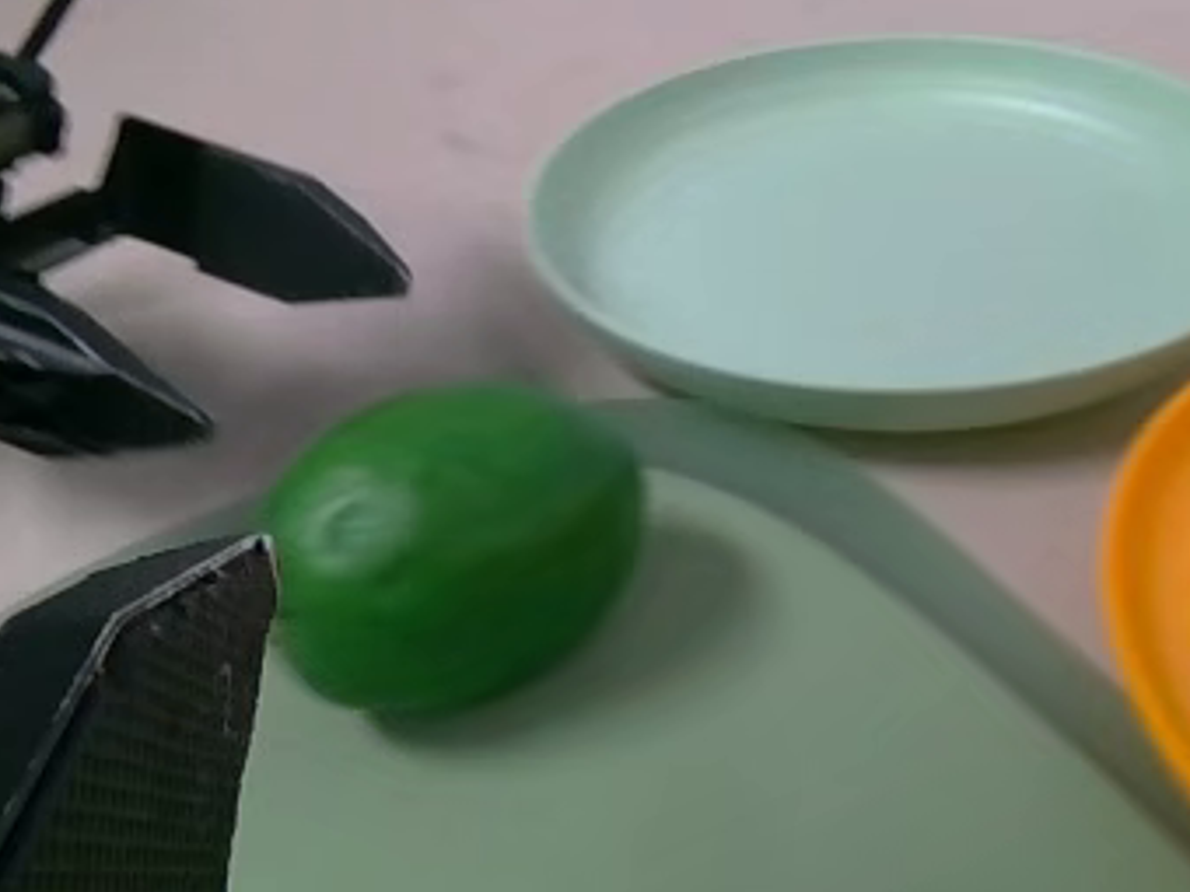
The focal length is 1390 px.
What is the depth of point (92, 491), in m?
0.32
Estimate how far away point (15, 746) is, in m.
0.07
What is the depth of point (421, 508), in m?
0.22
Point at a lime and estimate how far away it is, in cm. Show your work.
Position in the image: (456, 547)
Edge pixels: (441, 391), (480, 703)
Size in pixels = √((480 - 441)² + (703 - 391)²) = 314 px
Physical size ≈ 5.5 cm
Depth = focal length × physical size / size in pixels = 1390 × 5.5 / 314 = 24.3 cm
